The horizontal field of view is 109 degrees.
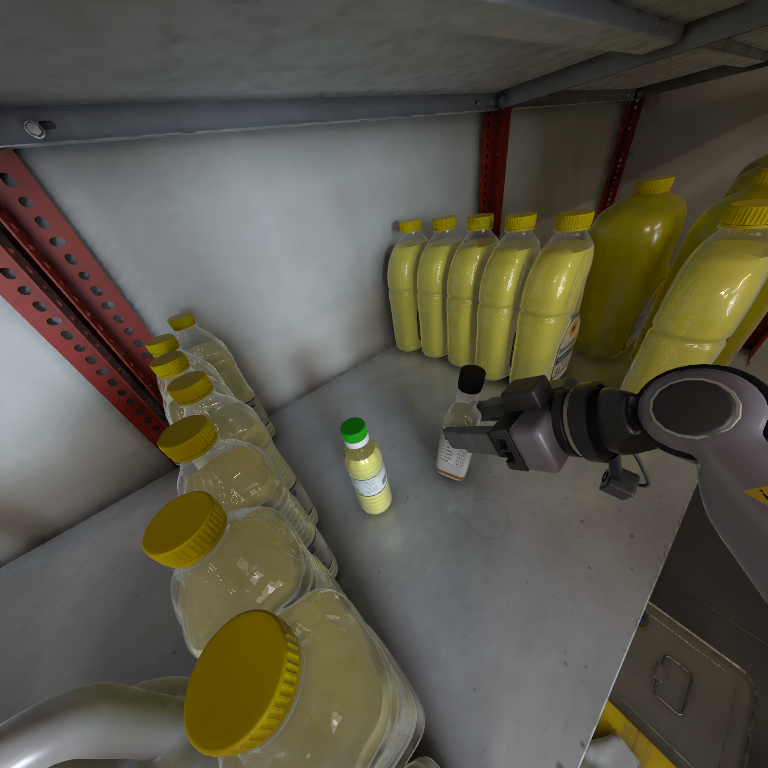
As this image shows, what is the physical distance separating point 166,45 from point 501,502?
58.1 centimetres

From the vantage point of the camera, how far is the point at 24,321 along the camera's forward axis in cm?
34.7

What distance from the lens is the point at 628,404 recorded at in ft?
0.653

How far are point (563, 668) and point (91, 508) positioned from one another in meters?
0.710

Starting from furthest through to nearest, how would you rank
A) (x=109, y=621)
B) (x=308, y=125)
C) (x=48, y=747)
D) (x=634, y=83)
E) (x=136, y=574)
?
(x=634, y=83), (x=308, y=125), (x=136, y=574), (x=109, y=621), (x=48, y=747)

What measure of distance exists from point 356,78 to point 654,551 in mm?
710

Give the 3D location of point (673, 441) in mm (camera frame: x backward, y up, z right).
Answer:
(-172, -36, 183)

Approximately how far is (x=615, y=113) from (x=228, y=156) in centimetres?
147.8

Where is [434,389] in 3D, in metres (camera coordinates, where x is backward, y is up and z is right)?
(-0.584, -0.012, 0.108)

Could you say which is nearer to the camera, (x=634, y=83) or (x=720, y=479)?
(x=720, y=479)

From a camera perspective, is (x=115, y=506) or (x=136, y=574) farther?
(x=115, y=506)

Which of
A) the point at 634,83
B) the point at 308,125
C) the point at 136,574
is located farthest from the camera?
the point at 634,83

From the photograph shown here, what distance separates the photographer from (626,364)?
55.2 cm

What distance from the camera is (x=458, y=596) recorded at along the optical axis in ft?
0.983

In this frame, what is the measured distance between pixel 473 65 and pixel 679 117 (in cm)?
133.1

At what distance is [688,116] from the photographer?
3.454ft

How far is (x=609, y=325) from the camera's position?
0.519 meters

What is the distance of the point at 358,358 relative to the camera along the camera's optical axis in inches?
28.33

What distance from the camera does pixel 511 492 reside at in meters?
0.382

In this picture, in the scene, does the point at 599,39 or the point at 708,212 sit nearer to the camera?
the point at 599,39

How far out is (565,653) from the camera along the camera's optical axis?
0.254m

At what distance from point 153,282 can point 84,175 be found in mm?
129

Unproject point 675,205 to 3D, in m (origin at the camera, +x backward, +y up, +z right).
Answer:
(-0.423, 0.278, 0.454)
